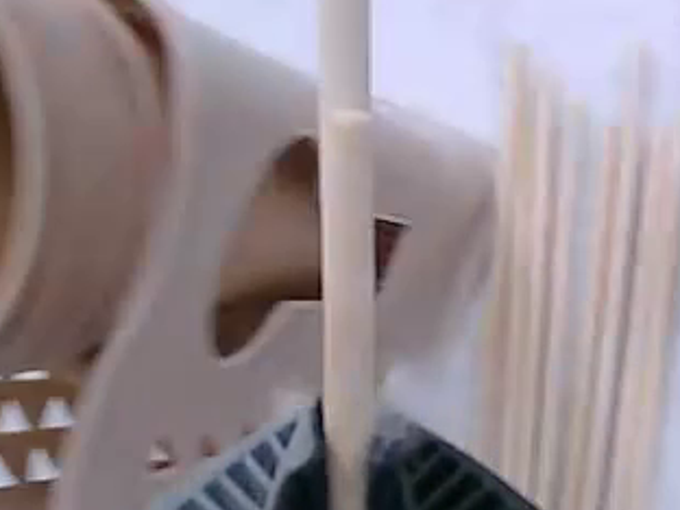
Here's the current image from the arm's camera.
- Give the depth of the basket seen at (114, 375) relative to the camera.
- 0.175 m.
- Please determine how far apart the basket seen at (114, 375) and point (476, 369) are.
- 0.145 m.
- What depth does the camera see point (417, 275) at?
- 0.270 m.
